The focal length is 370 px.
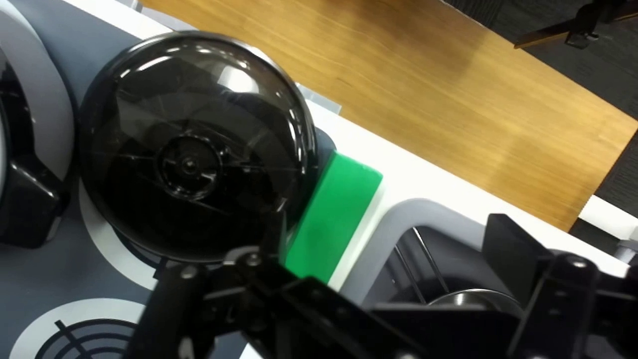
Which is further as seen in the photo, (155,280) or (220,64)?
(155,280)

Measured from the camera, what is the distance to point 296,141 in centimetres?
19.0

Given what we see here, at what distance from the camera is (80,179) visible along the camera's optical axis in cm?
19.3

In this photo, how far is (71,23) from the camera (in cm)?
17.5

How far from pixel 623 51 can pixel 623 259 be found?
1018 millimetres

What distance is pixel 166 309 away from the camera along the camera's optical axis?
93mm

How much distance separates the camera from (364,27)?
0.673 metres

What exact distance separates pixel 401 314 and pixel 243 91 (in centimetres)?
13.0

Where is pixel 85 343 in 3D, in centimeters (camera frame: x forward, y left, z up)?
(21.9, 13.9, -9.7)

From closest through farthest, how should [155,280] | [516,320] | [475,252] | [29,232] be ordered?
[516,320]
[29,232]
[155,280]
[475,252]

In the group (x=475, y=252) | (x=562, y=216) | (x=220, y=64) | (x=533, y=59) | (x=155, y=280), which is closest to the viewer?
(x=220, y=64)

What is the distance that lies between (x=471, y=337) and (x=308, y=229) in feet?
0.385

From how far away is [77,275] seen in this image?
0.208 metres

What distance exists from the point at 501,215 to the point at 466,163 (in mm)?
660

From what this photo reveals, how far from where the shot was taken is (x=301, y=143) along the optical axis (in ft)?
0.625

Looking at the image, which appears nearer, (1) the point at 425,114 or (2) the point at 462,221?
(2) the point at 462,221

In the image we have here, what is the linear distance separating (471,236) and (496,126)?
616 mm

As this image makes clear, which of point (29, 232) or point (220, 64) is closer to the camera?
point (29, 232)

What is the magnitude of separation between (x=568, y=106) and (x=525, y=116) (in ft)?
0.304

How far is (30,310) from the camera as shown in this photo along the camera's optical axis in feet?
0.690

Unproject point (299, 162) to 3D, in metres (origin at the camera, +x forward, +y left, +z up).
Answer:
(0.193, 0.010, 0.010)

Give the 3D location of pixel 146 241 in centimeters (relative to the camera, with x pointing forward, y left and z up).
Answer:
(19.4, 9.1, -3.2)

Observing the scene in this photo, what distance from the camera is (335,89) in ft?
2.286
